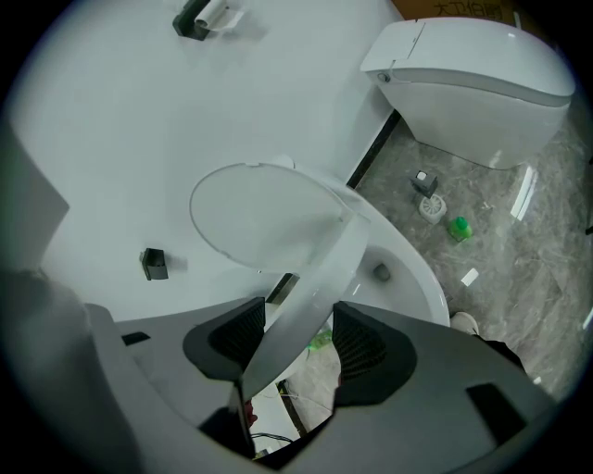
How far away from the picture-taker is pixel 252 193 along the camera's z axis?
0.32m

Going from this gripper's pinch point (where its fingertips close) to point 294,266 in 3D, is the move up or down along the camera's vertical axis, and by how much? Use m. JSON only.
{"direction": "down", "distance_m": 0.066}

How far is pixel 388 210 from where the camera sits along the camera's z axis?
675 mm

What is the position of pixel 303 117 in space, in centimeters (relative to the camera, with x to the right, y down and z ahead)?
(2.4, -48.3, 48.4)

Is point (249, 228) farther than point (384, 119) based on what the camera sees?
No

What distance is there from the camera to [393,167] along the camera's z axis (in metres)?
0.66

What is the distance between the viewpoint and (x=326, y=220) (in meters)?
0.42

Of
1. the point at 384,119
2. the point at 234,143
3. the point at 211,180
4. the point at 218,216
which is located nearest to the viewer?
the point at 211,180

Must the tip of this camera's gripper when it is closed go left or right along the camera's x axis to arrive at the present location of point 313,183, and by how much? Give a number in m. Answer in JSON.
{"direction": "right", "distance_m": 0.046}

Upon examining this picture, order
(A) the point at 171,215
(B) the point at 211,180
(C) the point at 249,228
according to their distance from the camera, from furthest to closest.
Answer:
1. (A) the point at 171,215
2. (C) the point at 249,228
3. (B) the point at 211,180

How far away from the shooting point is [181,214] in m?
0.54

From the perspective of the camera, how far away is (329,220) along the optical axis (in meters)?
0.42

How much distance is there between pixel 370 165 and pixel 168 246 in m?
1.28

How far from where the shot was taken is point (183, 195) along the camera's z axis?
49.7 cm

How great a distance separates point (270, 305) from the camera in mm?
1084

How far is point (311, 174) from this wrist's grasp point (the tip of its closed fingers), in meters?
0.30

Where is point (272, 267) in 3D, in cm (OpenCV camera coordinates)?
(-8.7, 11.9, 48.1)

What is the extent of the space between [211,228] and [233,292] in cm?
98.1

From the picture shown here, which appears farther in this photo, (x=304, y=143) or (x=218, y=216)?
(x=304, y=143)

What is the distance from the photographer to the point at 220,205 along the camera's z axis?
12.67 inches

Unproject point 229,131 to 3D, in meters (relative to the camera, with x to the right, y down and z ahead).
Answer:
(-0.255, -0.378, 0.425)

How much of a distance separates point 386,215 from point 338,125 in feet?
1.71

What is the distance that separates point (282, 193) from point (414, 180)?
1.158 feet

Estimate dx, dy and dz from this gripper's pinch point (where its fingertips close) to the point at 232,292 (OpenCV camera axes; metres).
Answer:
(-0.563, 0.459, 0.993)

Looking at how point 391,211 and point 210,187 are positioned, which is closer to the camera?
point 210,187

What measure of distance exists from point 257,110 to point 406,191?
0.77 meters

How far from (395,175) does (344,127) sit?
37.7 cm
